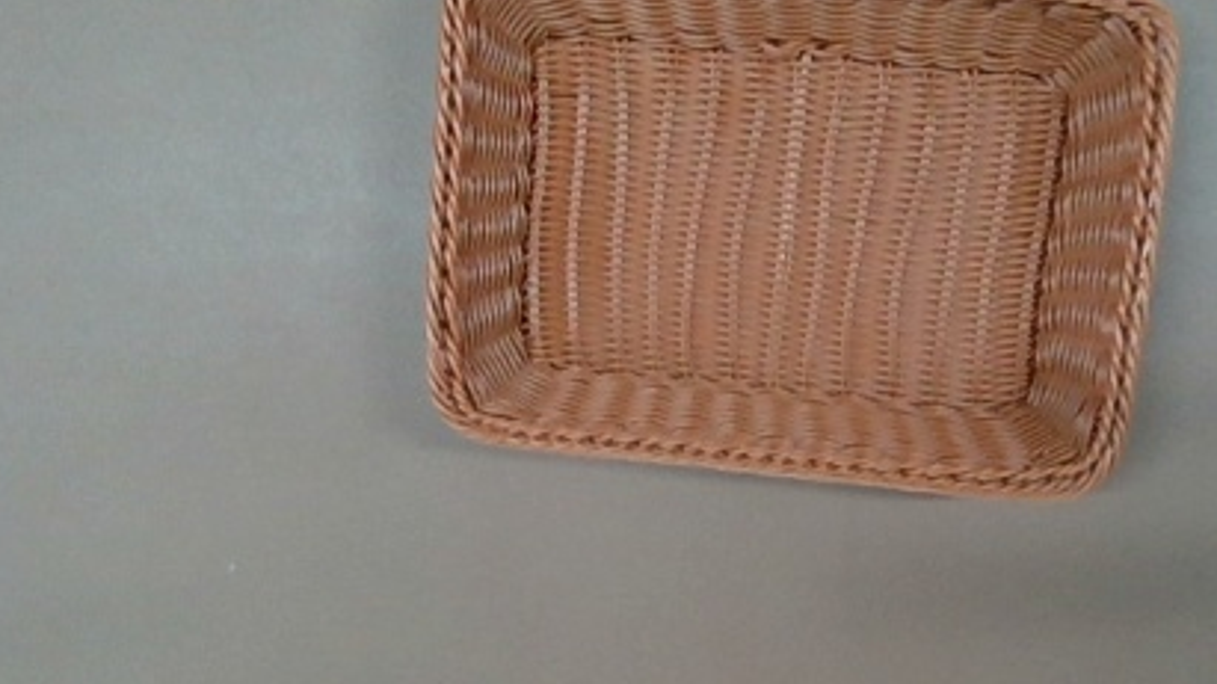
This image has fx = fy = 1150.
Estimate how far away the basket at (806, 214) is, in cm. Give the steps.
Physical size ≈ 34.1 cm
Edge pixels: (436, 176), (1152, 247)
Size in pixels = √((1152 - 436)² + (247 - 176)²) = 720 px
Depth = focal length · physical size / size in pixels = 1150 · 34.1 / 720 = 54.5 cm
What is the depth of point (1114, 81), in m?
0.545
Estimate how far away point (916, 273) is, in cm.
60.4
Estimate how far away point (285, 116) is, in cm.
60.3
